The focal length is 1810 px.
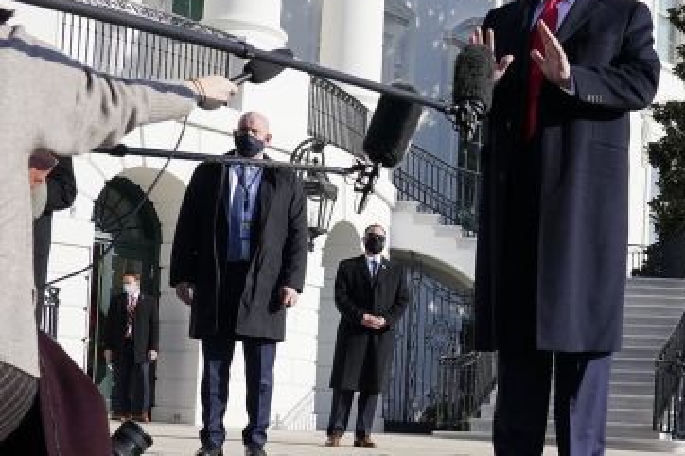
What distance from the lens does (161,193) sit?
73.5 feet

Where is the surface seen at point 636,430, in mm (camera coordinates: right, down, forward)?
(3330, 2292, 20744)

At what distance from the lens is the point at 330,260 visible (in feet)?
85.4

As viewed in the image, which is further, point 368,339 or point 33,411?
point 368,339

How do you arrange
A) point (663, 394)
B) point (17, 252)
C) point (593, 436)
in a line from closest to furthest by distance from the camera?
point (17, 252) < point (593, 436) < point (663, 394)

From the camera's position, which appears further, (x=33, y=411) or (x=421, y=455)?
(x=421, y=455)

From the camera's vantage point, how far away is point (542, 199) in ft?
22.6

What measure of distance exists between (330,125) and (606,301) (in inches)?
694

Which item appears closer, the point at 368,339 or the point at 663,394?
the point at 368,339

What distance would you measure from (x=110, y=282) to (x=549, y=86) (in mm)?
16737

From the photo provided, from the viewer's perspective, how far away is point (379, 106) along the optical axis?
15.0ft

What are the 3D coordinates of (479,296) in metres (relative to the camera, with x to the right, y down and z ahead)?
(0.53, 0.26, 7.09)

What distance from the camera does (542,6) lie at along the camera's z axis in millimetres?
7119

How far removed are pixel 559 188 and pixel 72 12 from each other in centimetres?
390

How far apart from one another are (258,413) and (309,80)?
511 inches

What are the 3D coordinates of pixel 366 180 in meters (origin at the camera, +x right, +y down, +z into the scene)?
(0.06, -0.12, 4.75)

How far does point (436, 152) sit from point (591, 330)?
2739 cm

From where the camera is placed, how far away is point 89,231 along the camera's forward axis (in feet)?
67.0

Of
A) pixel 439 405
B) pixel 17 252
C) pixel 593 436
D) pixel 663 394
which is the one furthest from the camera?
pixel 439 405

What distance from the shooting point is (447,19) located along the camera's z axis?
3496 centimetres

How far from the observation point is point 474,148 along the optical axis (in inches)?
1400

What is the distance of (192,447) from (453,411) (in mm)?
12482

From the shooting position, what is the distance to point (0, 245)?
12.2 ft
